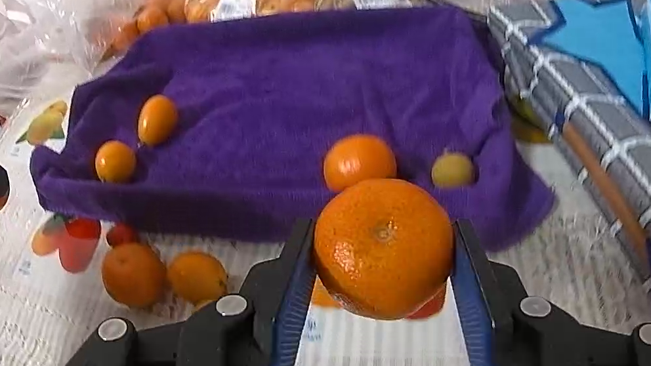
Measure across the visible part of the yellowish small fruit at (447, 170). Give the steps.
Actual size ~ 2.6 cm
Endpoints: (431, 170), (474, 170)
Apparent size = 474 - 431 = 43 px
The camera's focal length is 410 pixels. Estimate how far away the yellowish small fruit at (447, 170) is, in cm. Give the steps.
Depth = focal length * actual size / apparent size = 410 * 2.6 / 43 = 24.8 cm
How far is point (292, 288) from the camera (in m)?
0.086
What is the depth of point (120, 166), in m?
0.254
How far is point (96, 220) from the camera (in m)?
0.248
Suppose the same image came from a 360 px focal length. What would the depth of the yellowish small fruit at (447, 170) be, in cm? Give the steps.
Depth = focal length * actual size / apparent size = 360 * 2.6 / 43 = 21.8 cm
